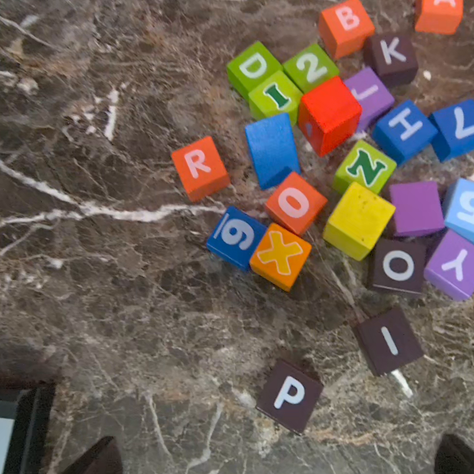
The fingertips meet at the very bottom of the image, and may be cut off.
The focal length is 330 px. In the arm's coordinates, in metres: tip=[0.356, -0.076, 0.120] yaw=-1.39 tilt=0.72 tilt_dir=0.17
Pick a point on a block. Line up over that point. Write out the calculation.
Block: at (438, 8)
Going straight down, the gripper lands at: (275, 408)
Offset right in the picture ≈ 0.118 m
Offset up in the picture ≈ 0.252 m
Picture right, in the arm's axes = (cos(yaw), sin(yaw)) = (cos(-1.39), sin(-1.39)) = (0.180, -0.984)
Picture up, in the arm's axes = (-sin(yaw), cos(yaw)) = (0.984, 0.180)
Move = offset right × picture right + offset up × picture up = 0.118 × (0.180, -0.984) + 0.252 × (0.984, 0.180) = (0.269, -0.071) m
Goal = tip + move = (0.356, -0.076) + (0.269, -0.071) = (0.625, -0.147) m
Length of the move = √(0.269² + (-0.071)²) = 0.278 m
Lined up before moving (within 0.02 m)? 0.278 ≥ 0.02, so no
